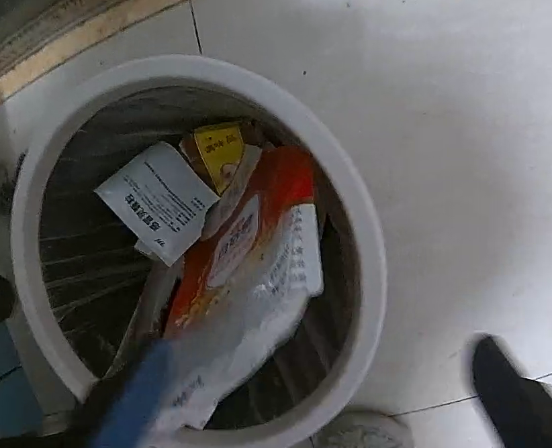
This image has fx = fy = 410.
<question>Please report the distance between the lens and the white printed paper located at (157,196).</question>
<answer>30.9 cm</answer>
<question>Which object has the greater depth, the spot at pixel (119,310) or the spot at pixel (547,231)?</question>
<answer>the spot at pixel (547,231)</answer>
<question>Which sits in front relative to the camera, the yellow packet located at (217,149) or the white round trash bin located at (368,240)?</question>
<answer>the white round trash bin</answer>
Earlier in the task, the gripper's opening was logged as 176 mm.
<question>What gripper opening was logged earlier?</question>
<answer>The logged gripper opening was 176 mm.</answer>
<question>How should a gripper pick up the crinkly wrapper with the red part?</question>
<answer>Pinch a loose fold of it gently and lift slowly, since it looks thin and flexible.</answer>
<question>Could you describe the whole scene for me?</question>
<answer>A round, pale-rimmed bin with a dark liner stands on a light tiled floor, seen from above. Inside are discarded wrappers, including a red and clear one, a white printed piece and a small yellow one. Blurry dark shapes show at the lower edges of the view.</answer>
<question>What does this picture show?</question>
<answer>It shows a top-down view of a lined round bin holding a few discarded packages on a tiled floor.</answer>
